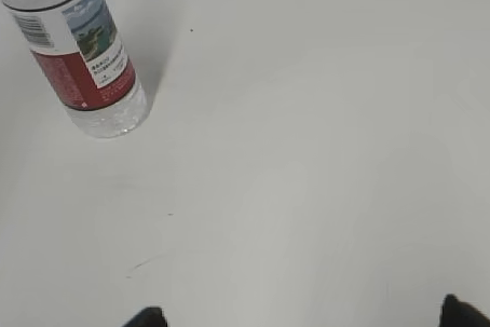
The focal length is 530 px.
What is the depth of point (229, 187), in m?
0.418
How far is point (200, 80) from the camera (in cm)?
49.0
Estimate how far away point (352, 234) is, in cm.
38.6
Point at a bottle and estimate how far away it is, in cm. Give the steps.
Pixel: (66, 26)
Edge pixels: (43, 72), (116, 29)
Span in pixels = √((116 - 43)² + (72 - 29)²) = 85 px
True span ≈ 6.1 cm
Depth = focal length × true span / span in pixels = 530 × 6.1 / 85 = 38.0 cm
